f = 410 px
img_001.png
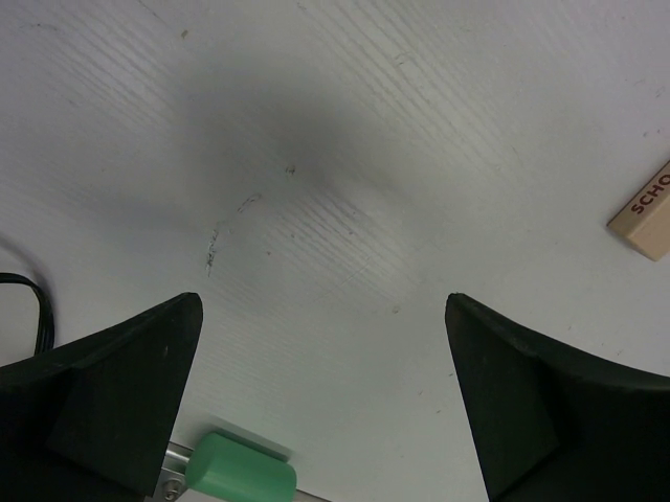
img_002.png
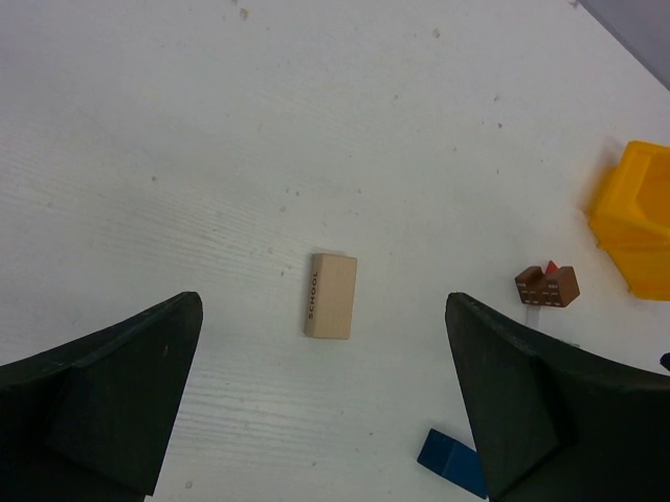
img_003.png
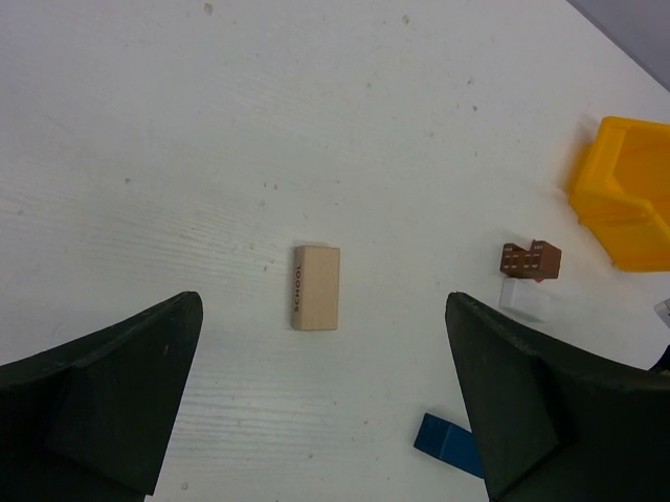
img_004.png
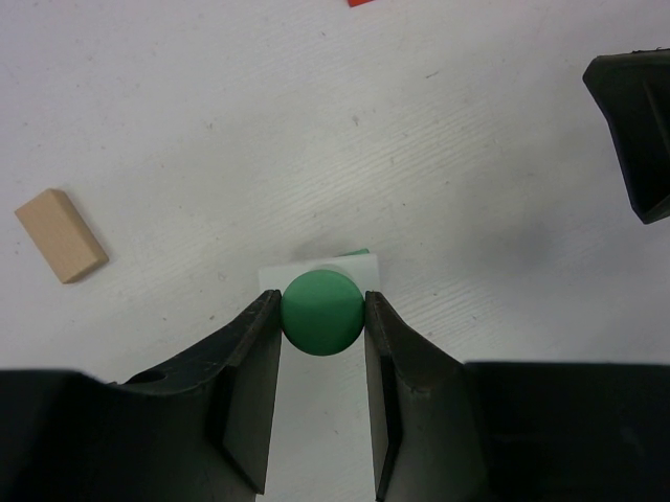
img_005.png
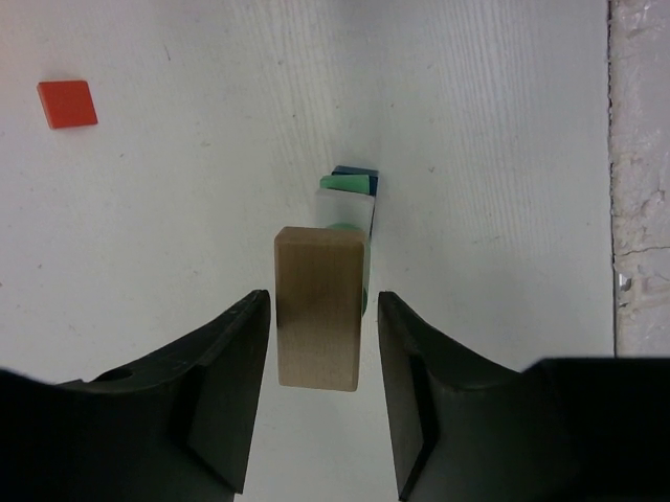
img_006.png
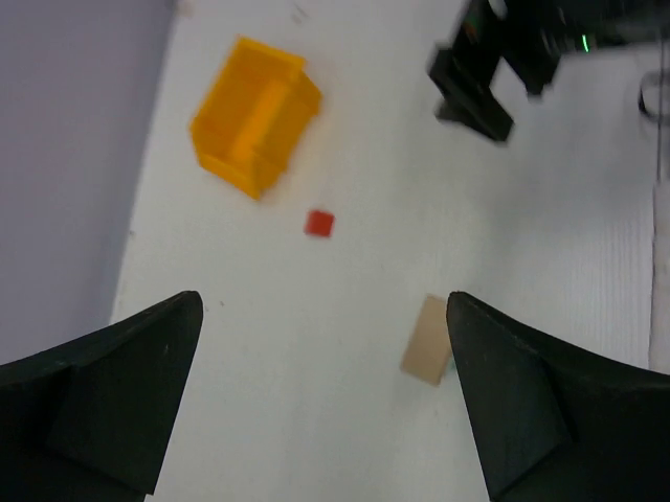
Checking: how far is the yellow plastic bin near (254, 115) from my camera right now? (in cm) 60.2 cm.
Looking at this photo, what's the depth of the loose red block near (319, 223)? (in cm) 52.5 cm.
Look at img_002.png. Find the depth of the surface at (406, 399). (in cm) 33.1 cm.
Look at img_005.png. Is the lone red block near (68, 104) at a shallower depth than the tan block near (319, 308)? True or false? False.
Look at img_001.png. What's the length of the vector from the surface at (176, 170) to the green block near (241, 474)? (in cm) 16.7 cm.
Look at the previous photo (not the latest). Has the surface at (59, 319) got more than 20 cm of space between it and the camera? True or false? True.
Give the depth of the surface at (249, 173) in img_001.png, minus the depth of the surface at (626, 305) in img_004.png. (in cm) -12.4 cm.
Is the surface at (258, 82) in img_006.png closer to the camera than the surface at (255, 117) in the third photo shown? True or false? False.
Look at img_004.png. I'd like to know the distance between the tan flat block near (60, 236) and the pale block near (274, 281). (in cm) 17.3 cm.
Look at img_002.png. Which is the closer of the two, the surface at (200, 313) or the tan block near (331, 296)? The surface at (200, 313).
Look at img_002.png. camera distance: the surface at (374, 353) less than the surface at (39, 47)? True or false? False.
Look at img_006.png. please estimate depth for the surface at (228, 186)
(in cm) 59.8 cm.
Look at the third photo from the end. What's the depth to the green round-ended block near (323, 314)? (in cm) 13.2 cm.
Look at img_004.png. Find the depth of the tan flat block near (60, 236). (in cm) 26.9 cm.
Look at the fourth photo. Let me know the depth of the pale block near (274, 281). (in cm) 19.6 cm.
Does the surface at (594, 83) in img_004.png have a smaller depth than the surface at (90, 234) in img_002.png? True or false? True.
